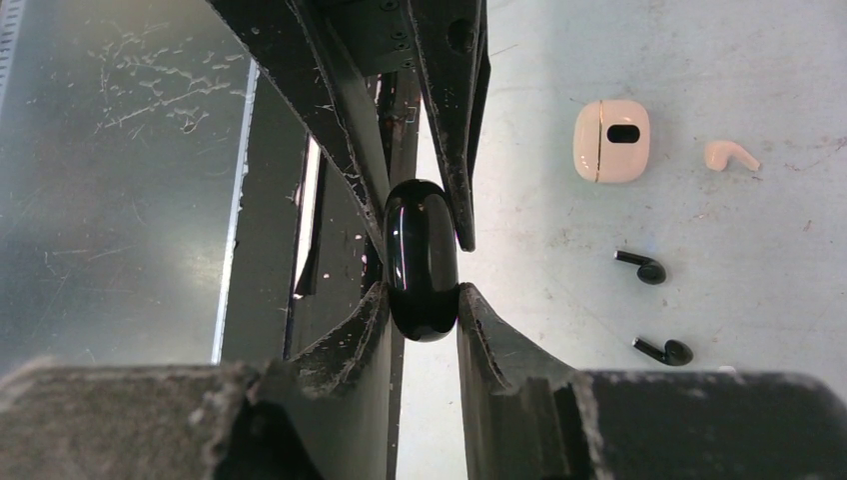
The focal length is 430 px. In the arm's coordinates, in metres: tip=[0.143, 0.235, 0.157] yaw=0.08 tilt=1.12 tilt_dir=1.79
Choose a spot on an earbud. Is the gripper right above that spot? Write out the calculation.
Earbud: at (677, 355)
Going straight down, the gripper lands at: (425, 292)
Offset right in the picture ≈ 0.109 m
Offset up in the picture ≈ -0.027 m
Picture right, in the arm's axes = (cos(yaw), sin(yaw)) = (cos(0.08), sin(0.08)) = (0.997, 0.080)
Picture up, in the arm's axes = (-sin(yaw), cos(yaw)) = (-0.080, 0.997)
Move = offset right · picture right + offset up · picture up = 0.109 · (0.997, 0.080) + (-0.027) · (-0.080, 0.997) = (0.111, -0.018) m
Target = tip + move = (0.143, 0.235) + (0.111, -0.018) = (0.254, 0.217) m
Distance to move = √(0.111² + (-0.018)²) = 0.112 m
Lined up (within 0.02 m)? 0.112 ≥ 0.02, so no
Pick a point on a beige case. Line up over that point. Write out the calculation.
Beige case: at (609, 162)
Going straight down, the gripper lands at: (425, 292)
Offset right in the picture ≈ 0.081 m
Offset up in the picture ≈ 0.089 m
Picture right, in the arm's axes = (cos(yaw), sin(yaw)) = (cos(0.08), sin(0.08)) = (0.997, 0.080)
Picture up, in the arm's axes = (-sin(yaw), cos(yaw)) = (-0.080, 0.997)
Move = offset right · picture right + offset up · picture up = 0.081 · (0.997, 0.080) + 0.089 · (-0.080, 0.997) = (0.074, 0.095) m
Target = tip + move = (0.143, 0.235) + (0.074, 0.095) = (0.217, 0.330) m
Distance to move = √(0.074² + 0.095²) = 0.120 m
Lined up already (within 0.02 m)? 0.120 ≥ 0.02, so no
